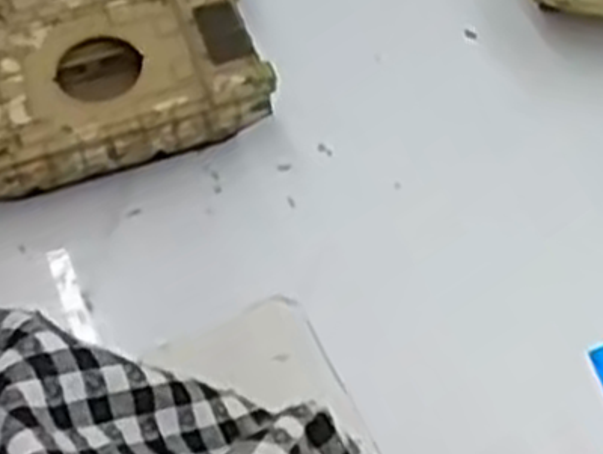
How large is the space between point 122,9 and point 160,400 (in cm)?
15.7

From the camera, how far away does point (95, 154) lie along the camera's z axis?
32.7cm

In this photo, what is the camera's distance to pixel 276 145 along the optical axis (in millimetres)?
347

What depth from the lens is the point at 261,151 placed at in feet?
1.135

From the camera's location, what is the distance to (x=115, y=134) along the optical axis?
0.324 m

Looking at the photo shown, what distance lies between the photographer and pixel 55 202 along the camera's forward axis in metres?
0.341

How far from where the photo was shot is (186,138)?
33.4cm

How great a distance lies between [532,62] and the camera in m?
0.365

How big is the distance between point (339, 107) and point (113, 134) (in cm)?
7.2

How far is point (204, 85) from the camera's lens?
0.332 meters

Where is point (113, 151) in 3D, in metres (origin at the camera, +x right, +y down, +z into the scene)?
(-0.052, -0.021, 0.329)

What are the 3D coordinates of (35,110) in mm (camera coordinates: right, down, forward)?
(-75, -33, 331)

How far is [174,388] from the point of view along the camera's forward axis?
0.233 meters

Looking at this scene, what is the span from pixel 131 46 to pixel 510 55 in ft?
0.388

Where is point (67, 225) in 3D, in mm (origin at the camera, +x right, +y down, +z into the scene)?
(-66, -1, 336)
